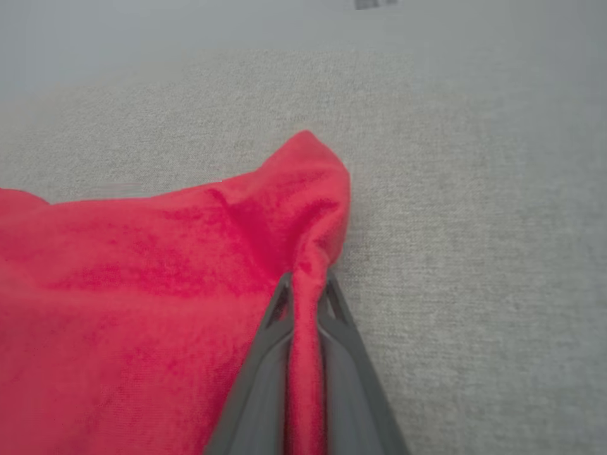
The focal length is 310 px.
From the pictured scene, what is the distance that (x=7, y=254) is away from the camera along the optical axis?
13.5 centimetres

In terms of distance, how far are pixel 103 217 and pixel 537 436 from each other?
17.0cm

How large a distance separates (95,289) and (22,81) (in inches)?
35.27

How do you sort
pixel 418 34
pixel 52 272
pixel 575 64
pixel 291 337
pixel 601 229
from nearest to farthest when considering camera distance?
pixel 291 337
pixel 601 229
pixel 52 272
pixel 575 64
pixel 418 34

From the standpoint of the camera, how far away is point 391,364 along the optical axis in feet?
0.298

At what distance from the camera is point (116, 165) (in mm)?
197

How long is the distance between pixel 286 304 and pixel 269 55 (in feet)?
0.749

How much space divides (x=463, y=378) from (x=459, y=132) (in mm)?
104

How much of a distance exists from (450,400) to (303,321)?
0.048 meters

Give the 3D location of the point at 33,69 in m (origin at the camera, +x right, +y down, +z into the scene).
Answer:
(-0.603, -0.353, 0.697)

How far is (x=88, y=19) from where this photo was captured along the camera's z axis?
0.620 metres

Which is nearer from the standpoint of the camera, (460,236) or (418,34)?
(460,236)

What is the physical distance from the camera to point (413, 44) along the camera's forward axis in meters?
0.207

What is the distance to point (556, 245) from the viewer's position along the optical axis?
0.098m

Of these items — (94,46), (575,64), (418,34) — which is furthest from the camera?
(94,46)

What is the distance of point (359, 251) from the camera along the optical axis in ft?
0.374

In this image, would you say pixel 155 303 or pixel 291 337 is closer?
pixel 291 337

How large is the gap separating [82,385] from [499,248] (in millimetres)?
144

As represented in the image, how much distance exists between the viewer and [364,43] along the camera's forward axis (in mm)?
225

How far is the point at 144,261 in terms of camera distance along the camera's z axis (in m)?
0.122

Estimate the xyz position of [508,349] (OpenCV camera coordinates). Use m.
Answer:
(0.058, 0.035, 0.085)

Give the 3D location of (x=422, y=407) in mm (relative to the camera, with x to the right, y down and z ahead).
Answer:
(33, 50, 83)

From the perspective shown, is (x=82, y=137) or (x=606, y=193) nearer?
(x=606, y=193)
